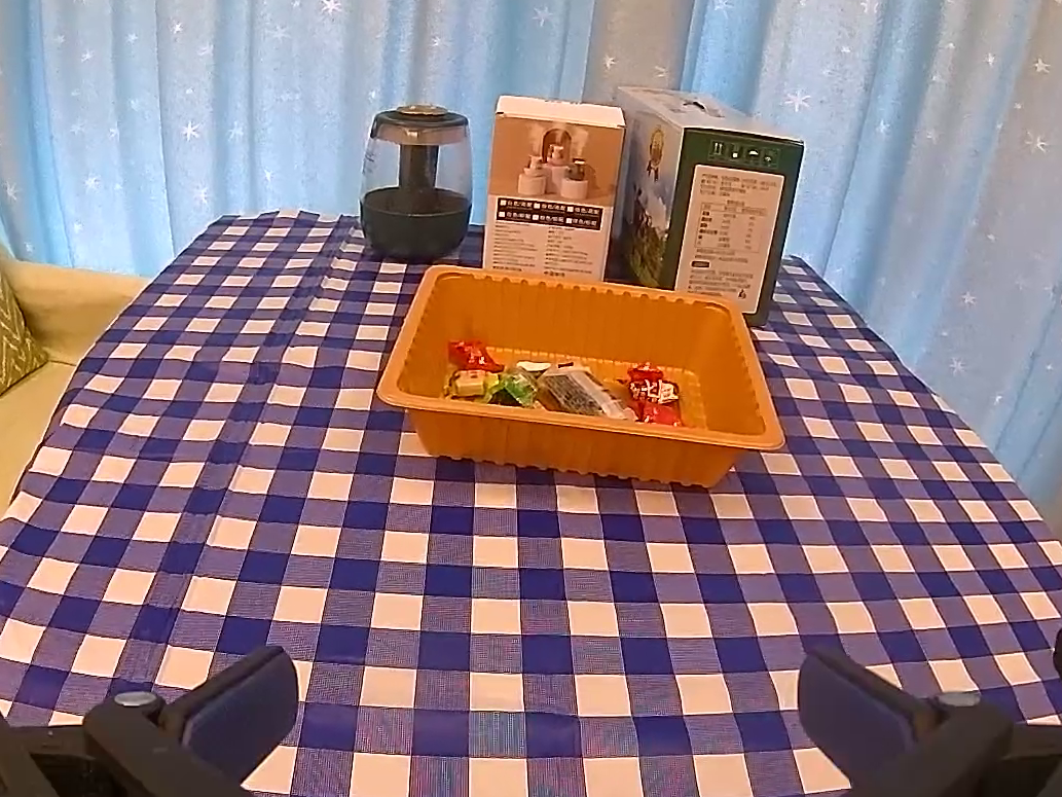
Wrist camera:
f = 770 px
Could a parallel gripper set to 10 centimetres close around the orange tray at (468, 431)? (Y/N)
N.

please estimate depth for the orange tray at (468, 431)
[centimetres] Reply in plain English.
From the viewpoint of this photo, the orange tray at (468, 431) is 51.6 centimetres away.

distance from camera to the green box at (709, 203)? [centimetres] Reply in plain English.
Relative to the camera, the green box at (709, 203) sits at a depth of 69.3 centimetres.

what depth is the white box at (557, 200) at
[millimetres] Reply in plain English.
The white box at (557, 200) appears at a camera distance of 764 millimetres.

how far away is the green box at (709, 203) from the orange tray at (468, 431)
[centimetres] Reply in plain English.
Measured in 3D, the distance from the orange tray at (468, 431) to the green box at (709, 203) is 35.6 centimetres.

